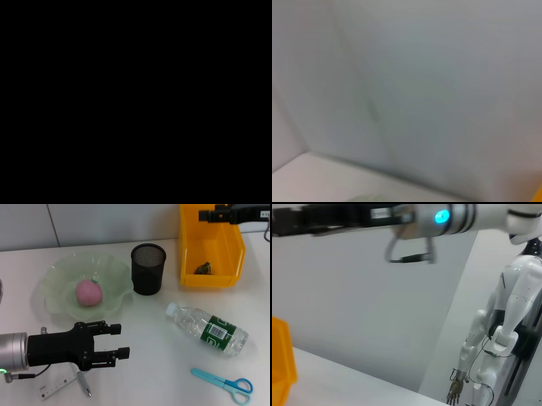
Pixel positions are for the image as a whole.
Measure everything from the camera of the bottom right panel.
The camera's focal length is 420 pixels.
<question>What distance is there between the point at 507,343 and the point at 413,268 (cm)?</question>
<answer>About 117.9 cm apart.</answer>
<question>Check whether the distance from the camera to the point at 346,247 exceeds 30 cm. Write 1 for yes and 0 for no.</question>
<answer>1</answer>
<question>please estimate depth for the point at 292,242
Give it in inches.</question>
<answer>The camera is 33.1 in from the point at 292,242.</answer>
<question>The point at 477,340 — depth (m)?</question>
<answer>The depth is 2.417 m.</answer>
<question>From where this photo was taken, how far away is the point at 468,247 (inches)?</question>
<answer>The camera is 32.4 in from the point at 468,247.</answer>
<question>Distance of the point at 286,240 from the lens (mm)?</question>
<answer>Estimated at 840 mm.</answer>
